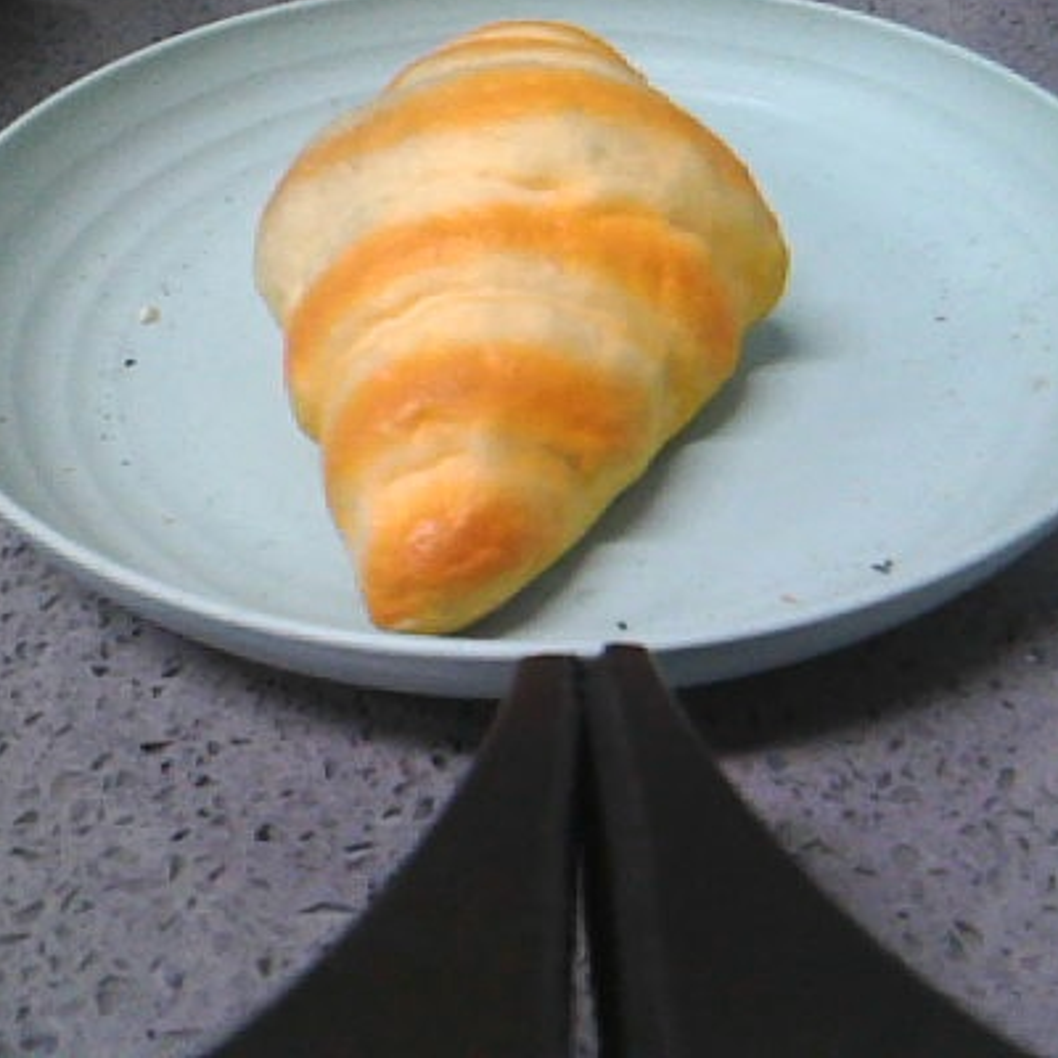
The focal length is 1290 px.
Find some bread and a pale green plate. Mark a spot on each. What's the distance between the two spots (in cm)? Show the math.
Bread: at (509, 305), depth ≈ 17.8 cm
Pale green plate: at (985, 398), depth ≈ 21.5 cm
Gap across the image ≈ 7.8 cm
Depth gap = 21.5 - 17.8 = 3.7 cm
Total distance = √(gap across the image² + depth gap²) = √(7.8² + 3.7²) = 8.6 cm
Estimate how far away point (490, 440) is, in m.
0.17
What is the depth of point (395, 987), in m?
0.07
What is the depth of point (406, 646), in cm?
14.6
